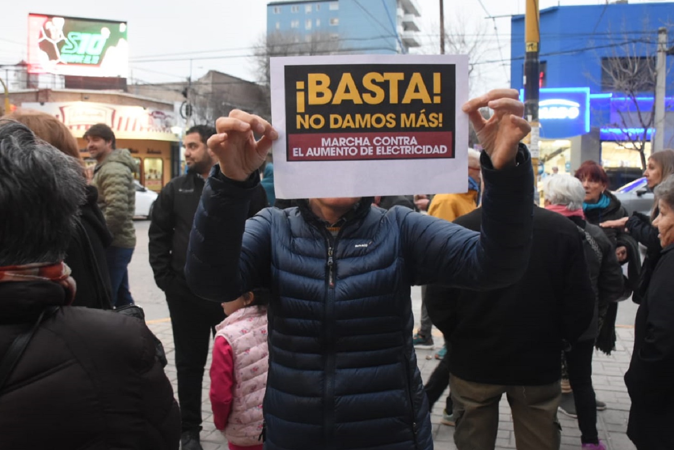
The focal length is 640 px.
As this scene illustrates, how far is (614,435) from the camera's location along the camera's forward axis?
4813mm

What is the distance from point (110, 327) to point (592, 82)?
98.6 ft

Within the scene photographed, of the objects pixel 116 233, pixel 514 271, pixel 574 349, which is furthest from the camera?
pixel 116 233

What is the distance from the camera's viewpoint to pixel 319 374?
2101 millimetres

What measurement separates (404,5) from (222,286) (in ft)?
259

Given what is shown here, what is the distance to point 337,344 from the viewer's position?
2113 mm

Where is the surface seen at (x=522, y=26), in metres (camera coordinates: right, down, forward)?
(8.48, -9.08, 29.49)

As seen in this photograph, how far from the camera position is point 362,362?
211cm

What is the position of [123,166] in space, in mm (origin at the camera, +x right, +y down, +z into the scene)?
(-1720, -473, 5155)

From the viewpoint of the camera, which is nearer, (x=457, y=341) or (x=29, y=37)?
(x=457, y=341)

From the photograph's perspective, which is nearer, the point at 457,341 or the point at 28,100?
the point at 457,341

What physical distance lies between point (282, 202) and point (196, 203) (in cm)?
152

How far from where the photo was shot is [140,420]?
144 cm

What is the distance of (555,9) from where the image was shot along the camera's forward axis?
96.1ft

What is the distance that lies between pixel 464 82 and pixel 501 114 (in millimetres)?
233

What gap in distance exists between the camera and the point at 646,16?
26.2 metres

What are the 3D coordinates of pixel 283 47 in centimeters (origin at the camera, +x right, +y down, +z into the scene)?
(-414, -1370, 4941)

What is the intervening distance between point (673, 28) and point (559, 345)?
26.4m

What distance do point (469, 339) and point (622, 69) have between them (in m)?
26.0

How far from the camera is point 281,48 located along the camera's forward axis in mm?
49623

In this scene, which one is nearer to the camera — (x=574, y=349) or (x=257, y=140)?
(x=257, y=140)

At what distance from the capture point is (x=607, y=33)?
27.7m

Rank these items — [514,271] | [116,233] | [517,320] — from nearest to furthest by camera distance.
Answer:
1. [514,271]
2. [517,320]
3. [116,233]
